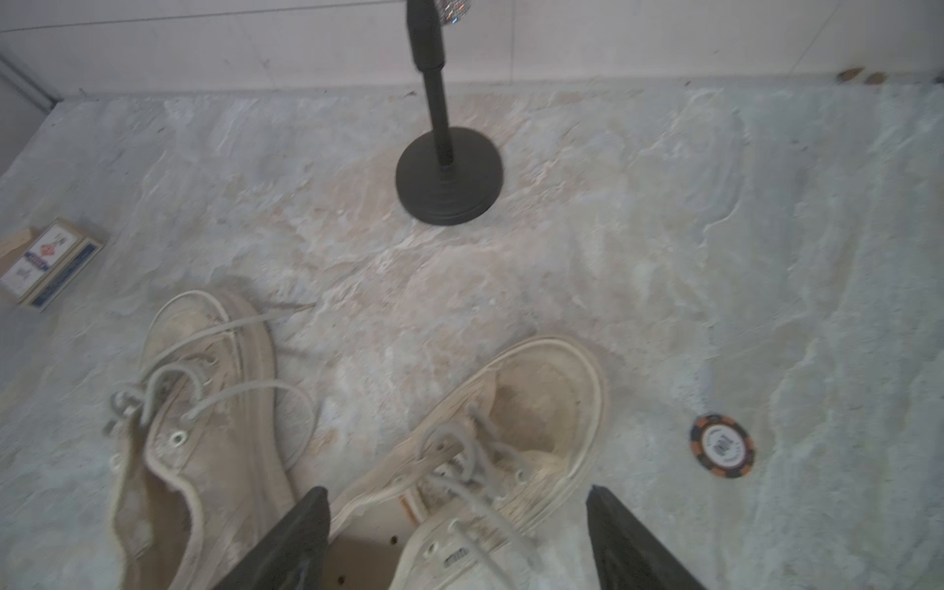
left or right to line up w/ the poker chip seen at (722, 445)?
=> Right
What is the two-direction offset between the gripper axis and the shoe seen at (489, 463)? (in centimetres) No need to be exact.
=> Right: 2 centimetres, down: 8 centimetres
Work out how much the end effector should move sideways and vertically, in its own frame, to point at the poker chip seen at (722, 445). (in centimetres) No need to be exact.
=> Right: 19 centimetres, down: 10 centimetres
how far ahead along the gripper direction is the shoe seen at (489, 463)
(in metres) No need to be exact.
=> 0.08 metres
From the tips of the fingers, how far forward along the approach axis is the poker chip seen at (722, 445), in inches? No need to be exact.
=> 4 inches
